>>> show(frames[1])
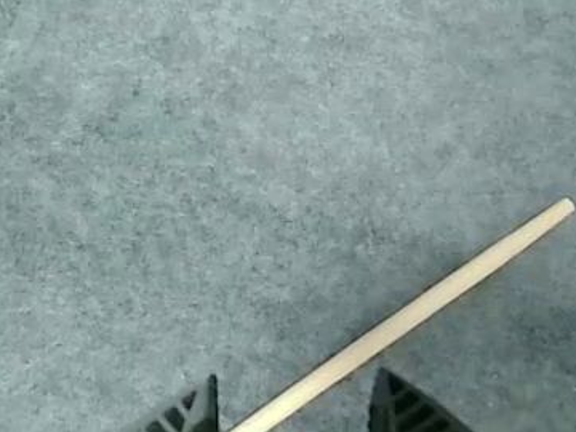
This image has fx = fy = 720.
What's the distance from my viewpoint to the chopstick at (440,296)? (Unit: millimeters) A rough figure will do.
About 186mm.
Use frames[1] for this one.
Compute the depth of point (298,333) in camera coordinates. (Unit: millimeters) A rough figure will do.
About 186mm.
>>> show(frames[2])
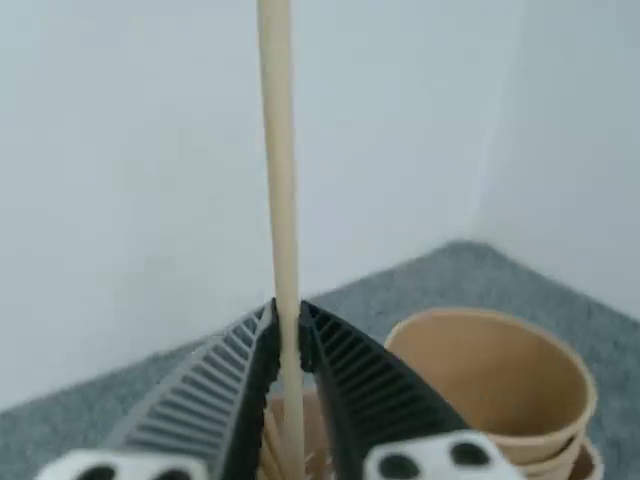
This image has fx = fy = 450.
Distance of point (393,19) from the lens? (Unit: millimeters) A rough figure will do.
About 479mm.
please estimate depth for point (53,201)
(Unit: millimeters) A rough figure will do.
About 337mm.
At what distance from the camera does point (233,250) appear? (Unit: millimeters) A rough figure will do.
About 460mm.
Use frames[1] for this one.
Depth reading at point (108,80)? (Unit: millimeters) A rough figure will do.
About 199mm.
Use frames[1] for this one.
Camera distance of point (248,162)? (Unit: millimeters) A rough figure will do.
About 195mm.
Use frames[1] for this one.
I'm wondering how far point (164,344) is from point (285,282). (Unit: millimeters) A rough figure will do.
About 36mm.
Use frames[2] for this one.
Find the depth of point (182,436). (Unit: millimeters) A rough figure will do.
About 81mm.
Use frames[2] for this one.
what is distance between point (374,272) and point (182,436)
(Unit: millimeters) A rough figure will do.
About 550mm.
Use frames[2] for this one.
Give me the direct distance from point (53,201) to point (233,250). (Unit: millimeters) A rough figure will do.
About 170mm.
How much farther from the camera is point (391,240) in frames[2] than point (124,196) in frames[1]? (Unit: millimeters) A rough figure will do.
431mm.
